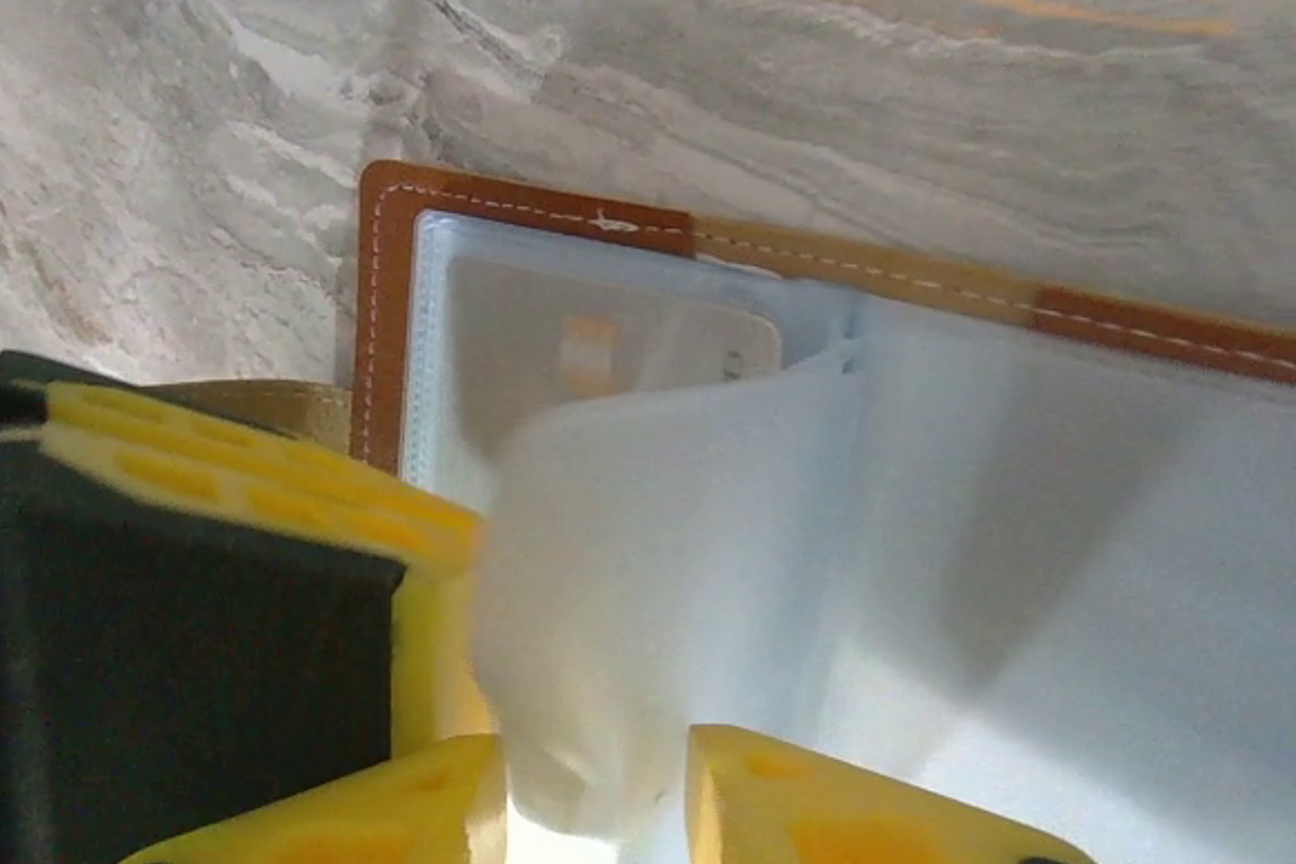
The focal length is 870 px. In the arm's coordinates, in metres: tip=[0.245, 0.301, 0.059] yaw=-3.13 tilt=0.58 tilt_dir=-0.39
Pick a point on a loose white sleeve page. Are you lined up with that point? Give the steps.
Loose white sleeve page: at (652, 576)
Going straight down, the gripper lands at: (623, 745)
Error right in the image ≈ 0.001 m
Error up in the image ≈ 0.018 m
Image right, in the arm's axes = (cos(yaw), sin(yaw)) = (cos(-3.13), sin(-3.13)) = (-1.000, -0.012)
Image up, in the arm's axes = (-sin(yaw), cos(yaw)) = (0.012, -1.000)
Move = error right · image right + error up · image up = 0.001 · (-1.000, -0.012) + 0.018 · (0.012, -1.000) = (-0.001, -0.018) m
Goal = tip + move = (0.245, 0.301) + (-0.001, -0.018) = (0.244, 0.283) m
Length of the move = √((-0.001)² + (-0.018)²) = 0.018 m
Lined up (within 0.02 m)? 0.018 < 0.02, so yes
